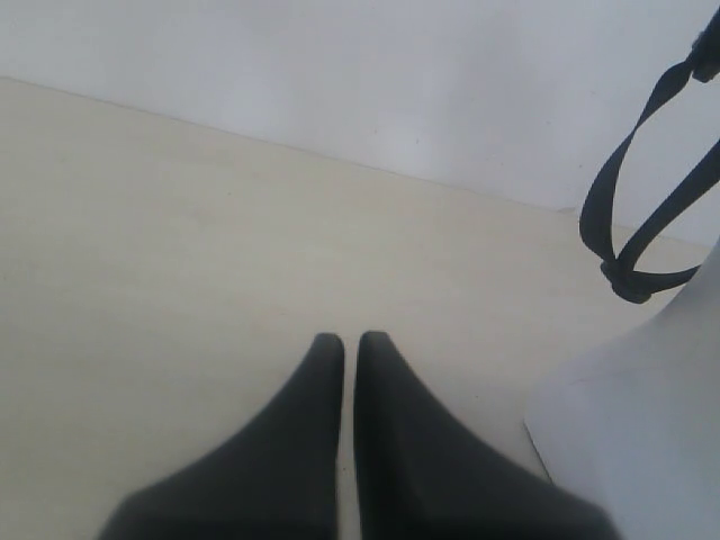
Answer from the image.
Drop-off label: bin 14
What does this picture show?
It shows a gripper's view over a mostly bare, light-coloured surface, with a whitish object and a black strap-like loop at the right.

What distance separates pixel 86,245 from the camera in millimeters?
about 415 mm

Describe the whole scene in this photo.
A pale tan surface stretches across the view, with a plain light wall behind it. Two dark, blurry gripper fingers point in from the bottom edge. On the right is a smooth whitish object, partly out of frame, with a black strap-like loop beside it.

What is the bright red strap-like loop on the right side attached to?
The strap-like loop on the right is black, not red, and what it's attached to isn't clear.

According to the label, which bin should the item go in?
Bin 14

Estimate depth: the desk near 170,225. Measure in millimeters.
about 465 mm

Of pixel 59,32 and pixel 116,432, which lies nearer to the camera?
pixel 116,432

